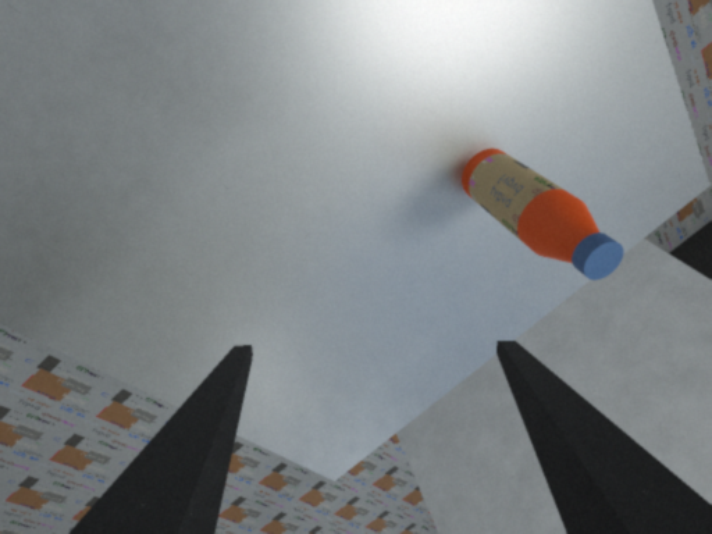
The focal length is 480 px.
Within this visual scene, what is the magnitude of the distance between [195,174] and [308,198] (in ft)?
0.31

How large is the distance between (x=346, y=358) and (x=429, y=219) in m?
0.18

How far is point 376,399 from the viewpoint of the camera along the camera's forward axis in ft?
1.89

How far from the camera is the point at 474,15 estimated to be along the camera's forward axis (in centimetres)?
37.3

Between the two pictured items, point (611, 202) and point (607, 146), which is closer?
point (607, 146)

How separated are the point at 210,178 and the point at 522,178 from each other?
0.25 metres

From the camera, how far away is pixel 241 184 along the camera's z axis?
0.39m

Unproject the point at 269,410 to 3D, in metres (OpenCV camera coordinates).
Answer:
(-0.097, 0.161, 0.537)

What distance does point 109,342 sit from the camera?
436mm

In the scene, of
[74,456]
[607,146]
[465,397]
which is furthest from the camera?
[74,456]

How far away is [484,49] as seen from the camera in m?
0.39

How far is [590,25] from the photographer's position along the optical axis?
0.40 metres

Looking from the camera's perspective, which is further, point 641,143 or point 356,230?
point 641,143

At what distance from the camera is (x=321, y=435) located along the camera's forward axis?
0.58 m

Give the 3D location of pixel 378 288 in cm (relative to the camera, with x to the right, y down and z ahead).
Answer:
(2.3, 2.2, 48.8)

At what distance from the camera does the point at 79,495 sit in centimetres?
148.3

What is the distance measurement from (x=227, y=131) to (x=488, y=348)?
1.297 feet
